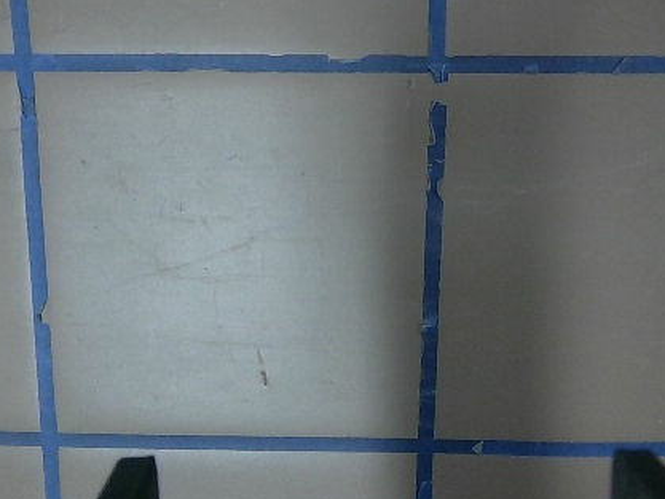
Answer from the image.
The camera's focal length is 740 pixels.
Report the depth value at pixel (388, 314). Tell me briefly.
Estimated at 45.8 cm.

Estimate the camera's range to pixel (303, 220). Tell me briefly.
44.4 cm or so.

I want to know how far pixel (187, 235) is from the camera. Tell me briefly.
44.6 cm from the camera.

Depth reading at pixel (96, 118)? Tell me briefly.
Somewhere near 42.8 cm.

